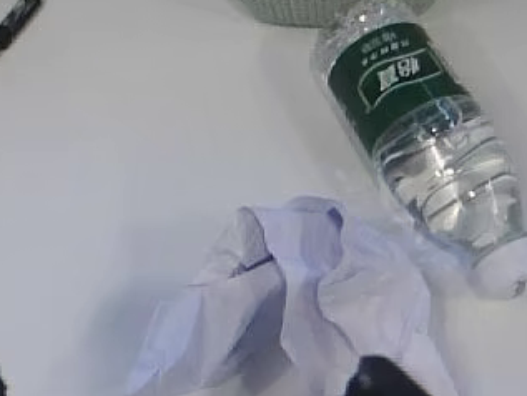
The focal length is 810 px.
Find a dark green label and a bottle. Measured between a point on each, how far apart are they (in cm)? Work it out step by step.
Dark green label: at (394, 80), depth ≈ 41.3 cm
Bottle: at (426, 140), depth ≈ 40.0 cm
Offset in the image plane ≈ 3.4 cm
Depth offset = 41.3 − 40.0 = 1.3 cm
Straight-line distance = √(offset in the image plane² + depth offset²) = √(3.4² + 1.3²) = 3.6 cm
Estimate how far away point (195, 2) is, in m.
0.538
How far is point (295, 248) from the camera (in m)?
0.356
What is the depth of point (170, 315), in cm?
37.3
